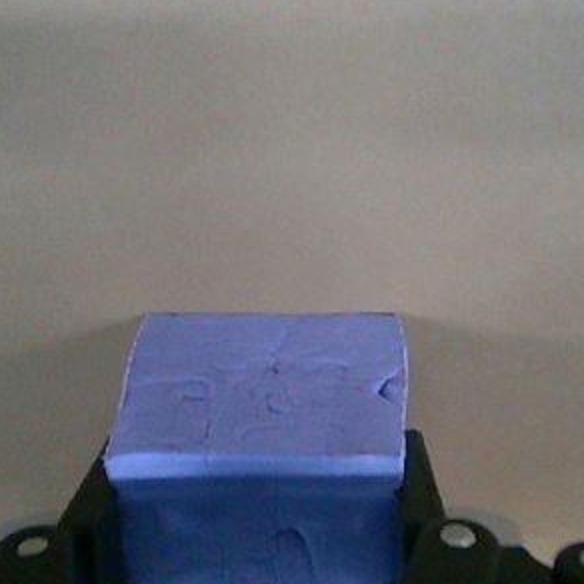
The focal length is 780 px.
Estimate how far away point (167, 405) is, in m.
0.15
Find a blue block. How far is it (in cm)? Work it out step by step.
Location: (257, 447)
Edges: (115, 488), (397, 488)
Size in the image = 397 - 115 = 282 px
True size ~ 4.9 cm
Depth = focal length * true size / size in the image = 780 * 4.9 / 282 = 13.6 cm
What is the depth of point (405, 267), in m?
0.18
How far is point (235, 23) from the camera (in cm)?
16.3
